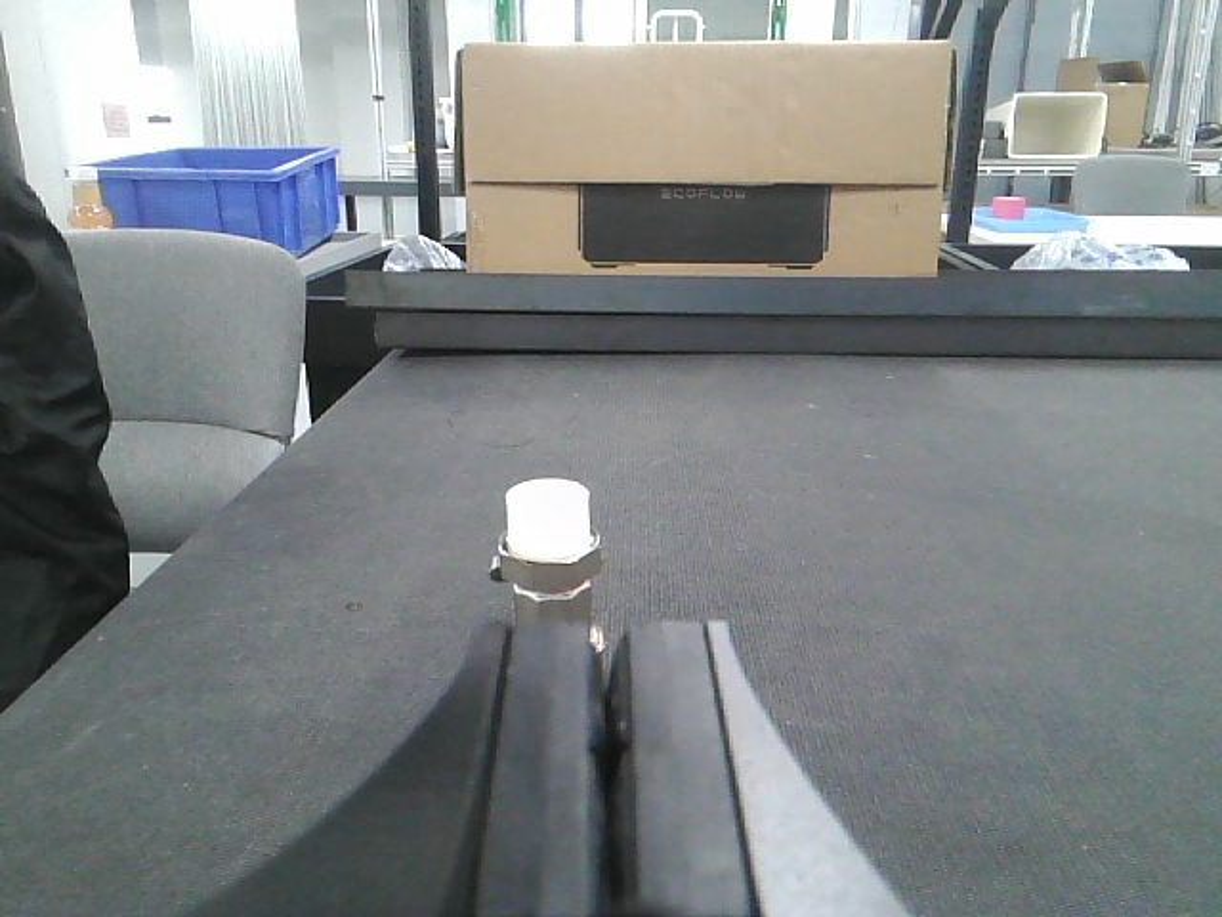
true width of the large cardboard box (centimetres) ... 20.6
proximity winner the dark panel vs the grey upholstered chair ... dark panel
camera range to the large cardboard box (centimetres) ... 85.3
the large cardboard box longest visible dimension (centimetres) ... 45.2
farther target (the blue plastic crate, the valve) ... blue plastic crate
